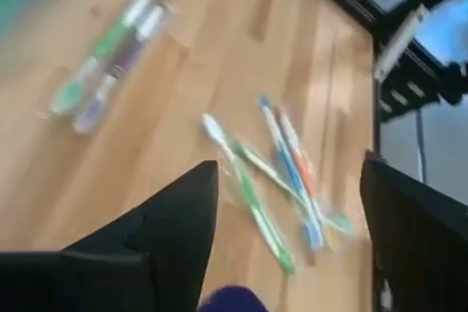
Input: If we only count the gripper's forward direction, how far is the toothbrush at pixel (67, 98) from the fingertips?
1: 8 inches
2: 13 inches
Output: 1
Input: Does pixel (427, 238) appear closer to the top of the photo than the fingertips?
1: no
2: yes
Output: 1
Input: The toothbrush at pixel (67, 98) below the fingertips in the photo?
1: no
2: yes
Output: 1
